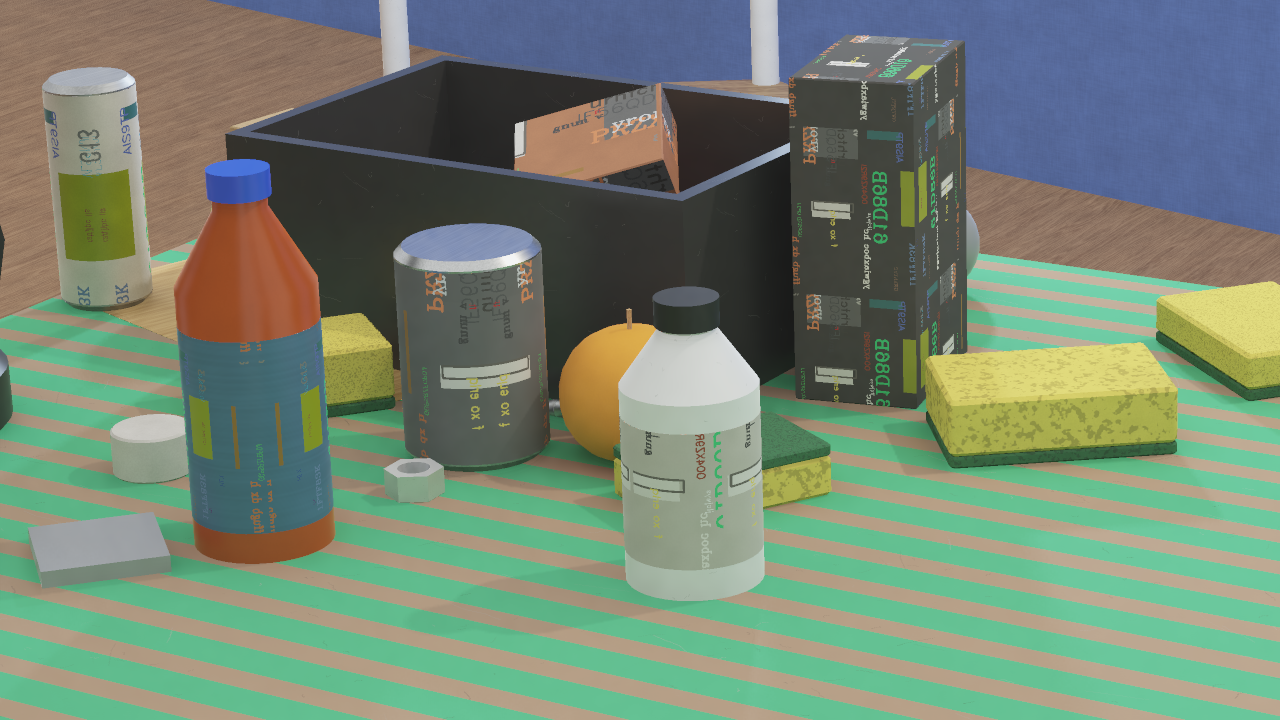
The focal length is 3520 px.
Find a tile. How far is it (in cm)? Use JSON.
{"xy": [98, 550], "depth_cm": 165.3}
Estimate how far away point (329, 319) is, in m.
1.885
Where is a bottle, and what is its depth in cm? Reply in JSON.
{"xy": [691, 457], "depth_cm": 156.7}
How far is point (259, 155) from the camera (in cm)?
192.6
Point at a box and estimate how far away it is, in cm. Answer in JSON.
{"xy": [878, 217], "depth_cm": 179.7}
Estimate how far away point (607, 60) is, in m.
5.494
